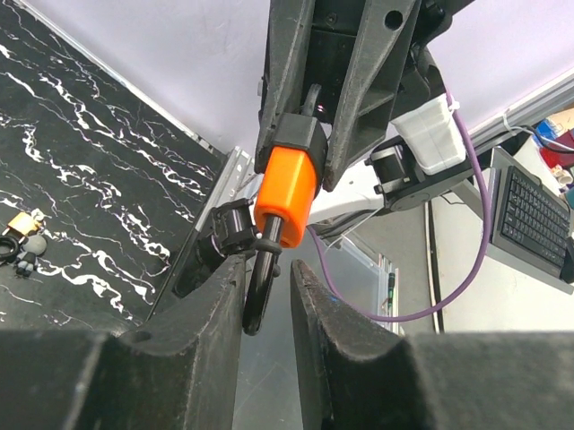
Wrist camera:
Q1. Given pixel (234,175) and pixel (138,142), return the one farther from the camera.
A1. Pixel (234,175).

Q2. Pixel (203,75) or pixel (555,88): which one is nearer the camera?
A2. Pixel (555,88).

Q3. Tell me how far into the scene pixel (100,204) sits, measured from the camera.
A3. Approximately 59 cm.

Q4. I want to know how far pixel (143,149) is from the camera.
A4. Approximately 70 cm.

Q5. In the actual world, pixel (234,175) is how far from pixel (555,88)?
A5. Approximately 60 cm.

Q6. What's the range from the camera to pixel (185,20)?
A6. Approximately 68 cm.

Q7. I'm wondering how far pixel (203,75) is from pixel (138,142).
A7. Approximately 19 cm.

